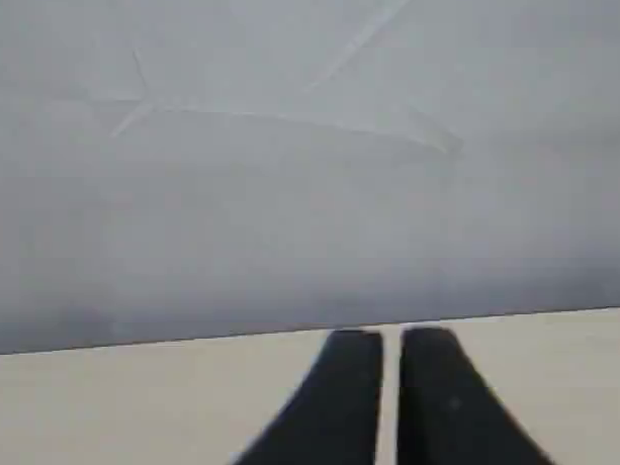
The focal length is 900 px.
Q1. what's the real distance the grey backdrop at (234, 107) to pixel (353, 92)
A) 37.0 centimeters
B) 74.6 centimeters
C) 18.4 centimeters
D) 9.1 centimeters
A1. D

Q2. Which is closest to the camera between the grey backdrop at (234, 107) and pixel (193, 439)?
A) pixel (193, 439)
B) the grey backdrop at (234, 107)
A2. A

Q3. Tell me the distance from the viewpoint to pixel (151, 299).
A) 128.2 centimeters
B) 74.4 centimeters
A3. B

